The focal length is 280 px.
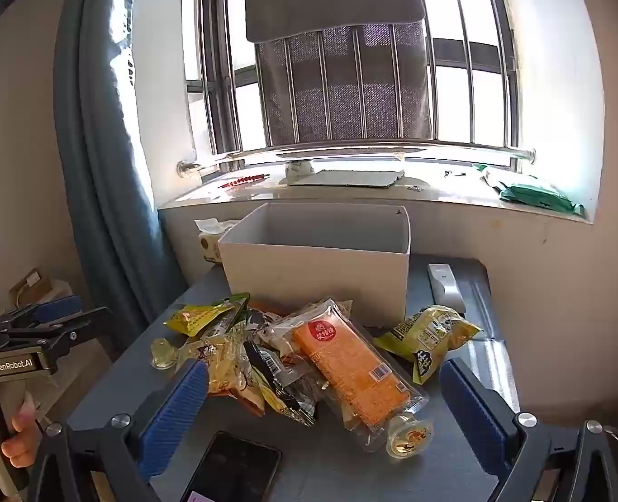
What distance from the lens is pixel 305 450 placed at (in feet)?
0.723

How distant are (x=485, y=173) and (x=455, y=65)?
0.405m

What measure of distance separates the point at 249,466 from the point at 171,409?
0.637ft

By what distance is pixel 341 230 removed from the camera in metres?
0.547

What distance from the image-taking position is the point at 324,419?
0.252 m

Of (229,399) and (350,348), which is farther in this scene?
(229,399)

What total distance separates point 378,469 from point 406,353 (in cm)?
13.8

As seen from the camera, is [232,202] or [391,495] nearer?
[391,495]

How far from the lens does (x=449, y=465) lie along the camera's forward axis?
6.96 inches

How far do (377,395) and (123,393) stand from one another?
1.121ft

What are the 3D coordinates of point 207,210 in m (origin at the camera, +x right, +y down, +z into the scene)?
(-0.269, -0.113, 0.704)

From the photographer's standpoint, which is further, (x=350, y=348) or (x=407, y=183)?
(x=407, y=183)

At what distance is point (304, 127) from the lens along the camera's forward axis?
979 mm

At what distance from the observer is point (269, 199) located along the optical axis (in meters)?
0.636

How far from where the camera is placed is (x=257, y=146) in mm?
1095

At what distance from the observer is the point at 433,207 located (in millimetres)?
515

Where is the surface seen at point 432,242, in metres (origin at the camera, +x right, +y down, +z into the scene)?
(0.258, -0.023, 0.545)
